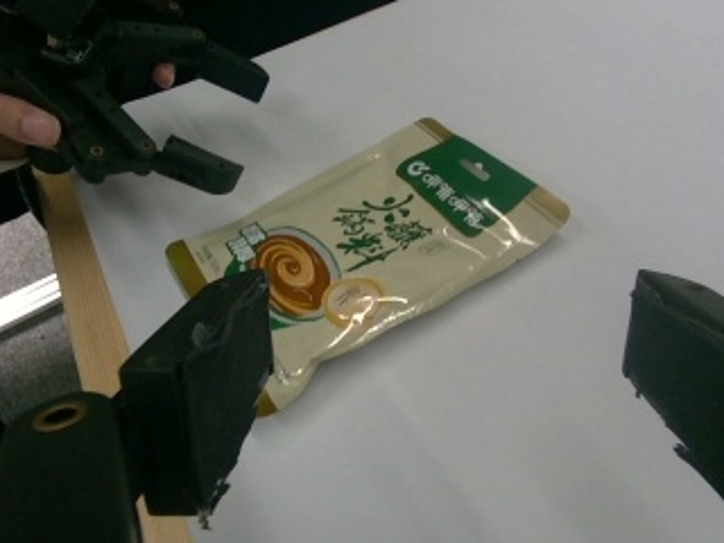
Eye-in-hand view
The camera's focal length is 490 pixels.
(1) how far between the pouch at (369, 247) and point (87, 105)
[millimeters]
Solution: 153 millimeters
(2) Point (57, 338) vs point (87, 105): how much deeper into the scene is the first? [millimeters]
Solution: 837 millimeters
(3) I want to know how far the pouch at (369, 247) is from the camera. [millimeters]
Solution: 254 millimeters
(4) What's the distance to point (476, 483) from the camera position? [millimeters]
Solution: 190 millimeters
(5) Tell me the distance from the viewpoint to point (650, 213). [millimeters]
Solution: 254 millimeters
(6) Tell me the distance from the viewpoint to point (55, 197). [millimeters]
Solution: 339 millimeters
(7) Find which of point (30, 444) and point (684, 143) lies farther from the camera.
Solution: point (684, 143)
